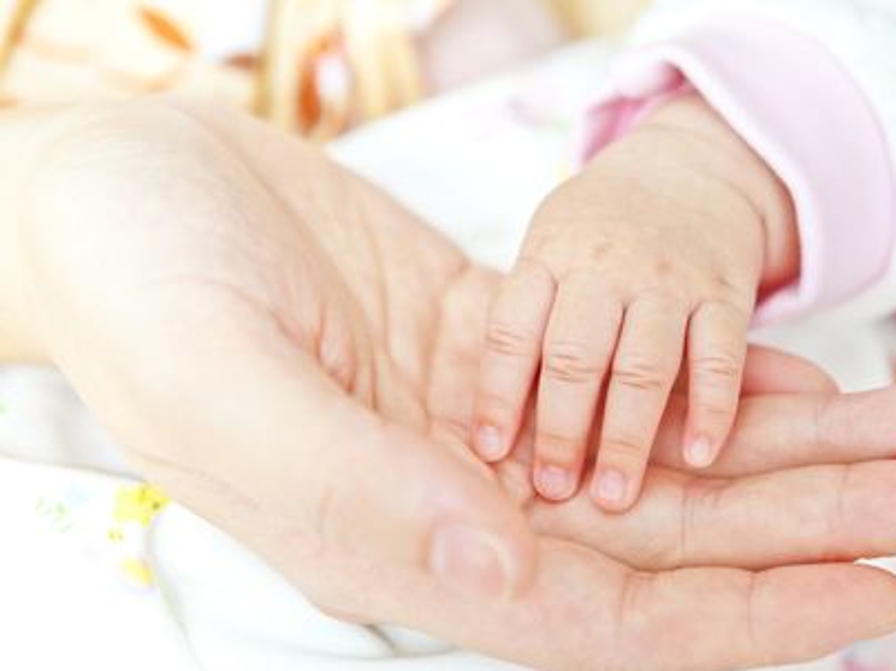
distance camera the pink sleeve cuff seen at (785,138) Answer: 15.1 inches
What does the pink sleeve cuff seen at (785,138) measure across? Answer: 2.1 inches
